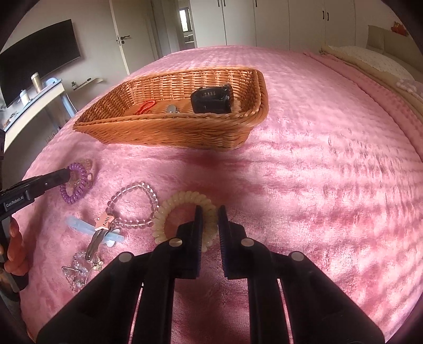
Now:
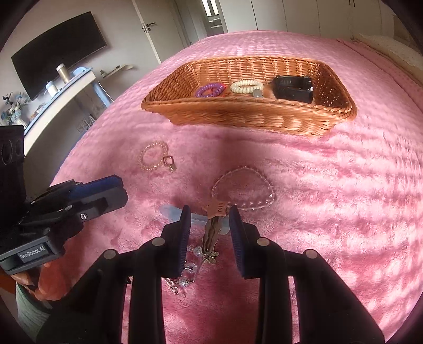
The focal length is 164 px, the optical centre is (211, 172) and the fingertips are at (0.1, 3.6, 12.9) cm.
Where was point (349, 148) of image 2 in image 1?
[270, 160]
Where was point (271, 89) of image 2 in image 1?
[191, 103]
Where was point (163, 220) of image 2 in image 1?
[74, 229]
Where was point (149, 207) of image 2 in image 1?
[67, 217]
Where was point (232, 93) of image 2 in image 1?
[155, 110]
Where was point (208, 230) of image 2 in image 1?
[94, 240]
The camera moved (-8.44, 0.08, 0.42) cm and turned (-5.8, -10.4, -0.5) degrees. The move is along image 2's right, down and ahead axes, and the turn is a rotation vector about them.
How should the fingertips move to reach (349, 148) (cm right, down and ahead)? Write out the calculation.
Match in image 1: (270, 160)
Lens distortion: too large to triangulate
Depth ≈ 15.3 cm
Right of the camera ≈ 17.9 cm
Down from the camera ≈ -3.1 cm
From the fingertips = (right, down, depth) - fingertips = (17.9, -3.1, 15.3) - (0.1, 3.6, 12.9) = (17.8, -6.7, 2.4) cm
Between the fingers? no
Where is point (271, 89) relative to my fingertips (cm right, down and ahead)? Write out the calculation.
Match in image 1: (191, 103)
Lens distortion: too large to triangulate
Depth ≈ 23.3 cm
Right of the camera ≈ 10.1 cm
Down from the camera ≈ -13.7 cm
From the fingertips = (right, down, depth) - fingertips = (10.1, -13.7, 23.3) - (0.1, 3.6, 12.9) = (10.0, -17.3, 10.4) cm
Between the fingers? no
